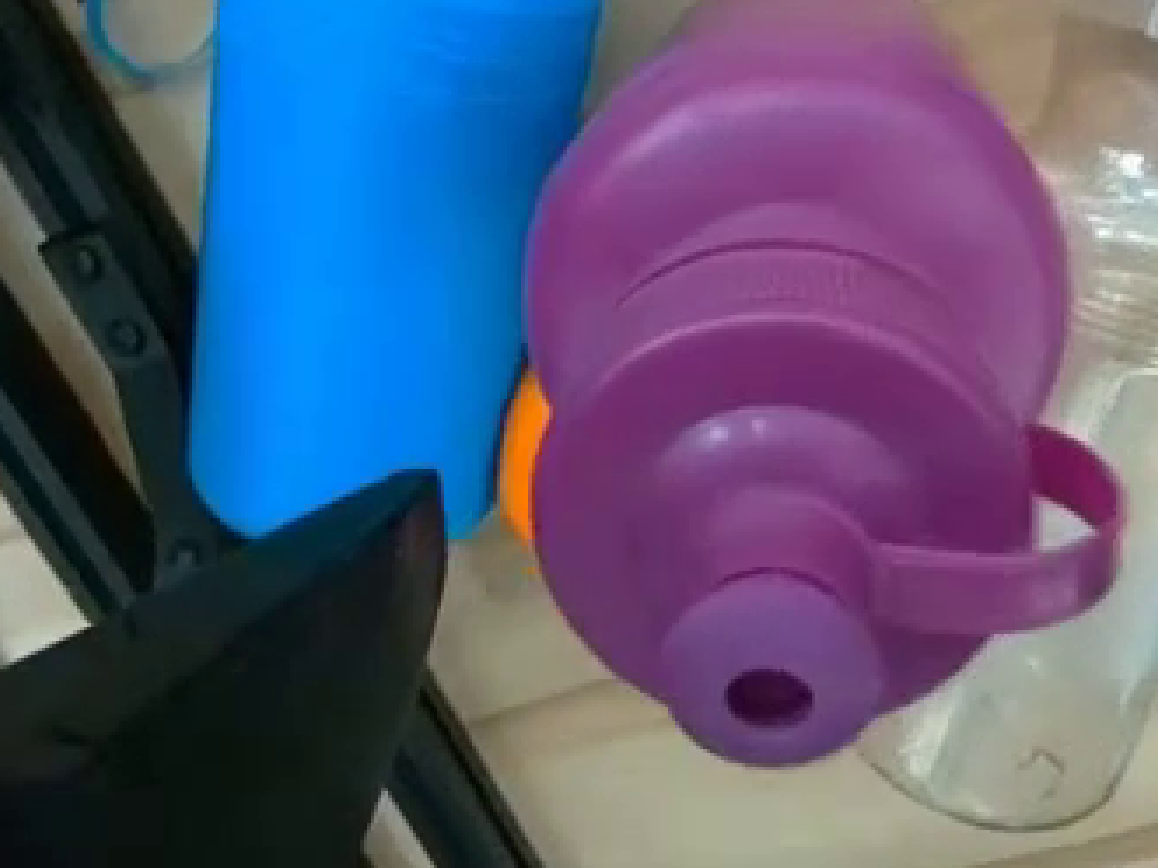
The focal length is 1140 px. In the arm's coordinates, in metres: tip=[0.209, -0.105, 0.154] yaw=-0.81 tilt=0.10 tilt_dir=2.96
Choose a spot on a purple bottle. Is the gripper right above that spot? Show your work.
Purple bottle: at (795, 376)
Where the gripper would land: (838, 508)
Gap right in the picture: about -0.004 m
Gap up in the picture: about 0.018 m
Picture right, in the arm's axes = (cos(yaw), sin(yaw)) = (cos(-0.81), sin(-0.81)) = (0.689, -0.724)
Picture up, in the arm's axes = (-sin(yaw), cos(yaw)) = (0.724, 0.689)
Move = gap right * picture right + gap up * picture up = -0.004 * (0.689, -0.724) + 0.018 * (0.724, 0.689) = (0.010, 0.015) m
Goal = tip + move = (0.209, -0.105) + (0.010, 0.015) = (0.219, -0.090) m
Distance to move = sqrt(0.010^2 + 0.015^2) = 0.018 m
Lined up (within 0.02 m)? 0.018 < 0.02, so yes
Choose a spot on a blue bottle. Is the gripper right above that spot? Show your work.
Blue bottle: at (358, 131)
Where the gripper would land: (838, 508)
Gap right in the picture: about -0.088 m
Gap up in the picture: about 0.009 m
Picture right, in the arm's axes = (cos(yaw), sin(yaw)) = (cos(-0.81), sin(-0.81)) = (0.689, -0.724)
Picture up, in the arm's axes = (-sin(yaw), cos(yaw)) = (0.724, 0.689)
Move = gap right * picture right + gap up * picture up = -0.088 * (0.689, -0.724) + 0.009 * (0.724, 0.689) = (-0.054, 0.070) m
Goal = tip + move = (0.209, -0.105) + (-0.054, 0.070) = (0.155, -0.035) m
Distance to move = sqrt((-0.054)^2 + 0.070^2) = 0.088 m
Lined up (within 0.02 m)? 0.088 >= 0.02, so no
